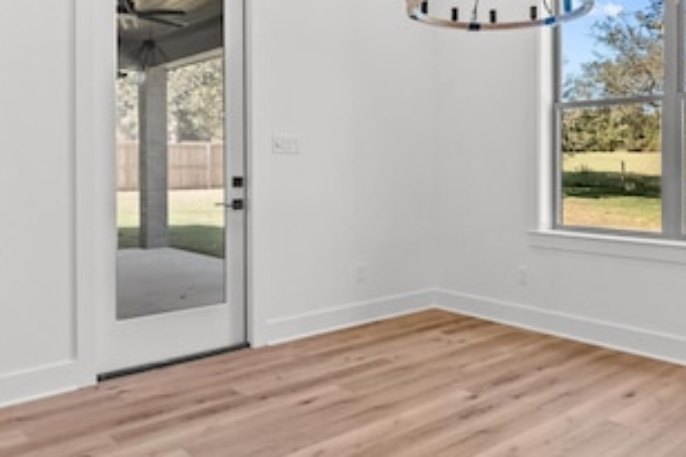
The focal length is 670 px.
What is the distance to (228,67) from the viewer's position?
14.1ft

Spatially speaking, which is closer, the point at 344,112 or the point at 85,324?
the point at 85,324

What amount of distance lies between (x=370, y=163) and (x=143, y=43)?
175 cm

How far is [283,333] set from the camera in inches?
179

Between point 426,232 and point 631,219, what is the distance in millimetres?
1682

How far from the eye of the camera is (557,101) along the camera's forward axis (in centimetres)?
448

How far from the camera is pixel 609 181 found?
4207 millimetres

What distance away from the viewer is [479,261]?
496cm

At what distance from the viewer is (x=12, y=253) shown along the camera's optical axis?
3.61 m

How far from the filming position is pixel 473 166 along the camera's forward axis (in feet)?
16.3

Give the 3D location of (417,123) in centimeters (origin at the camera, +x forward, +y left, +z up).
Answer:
(516, -60, 83)

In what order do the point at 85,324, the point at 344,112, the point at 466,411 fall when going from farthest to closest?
the point at 344,112 > the point at 85,324 > the point at 466,411

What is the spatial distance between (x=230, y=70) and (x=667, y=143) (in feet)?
9.02

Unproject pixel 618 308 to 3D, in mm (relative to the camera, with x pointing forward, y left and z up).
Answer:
(4003, -1735, -504)

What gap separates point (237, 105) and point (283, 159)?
46 centimetres

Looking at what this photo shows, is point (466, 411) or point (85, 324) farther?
point (85, 324)

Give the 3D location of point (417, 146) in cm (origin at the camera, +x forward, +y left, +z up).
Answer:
(518, -61, 65)

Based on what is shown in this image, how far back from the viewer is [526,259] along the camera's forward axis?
4593 mm

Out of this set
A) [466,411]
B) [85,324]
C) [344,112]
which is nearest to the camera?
[466,411]

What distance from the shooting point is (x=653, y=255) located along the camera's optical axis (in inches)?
149

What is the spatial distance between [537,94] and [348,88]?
1347 mm

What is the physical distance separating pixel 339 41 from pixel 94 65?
1658mm
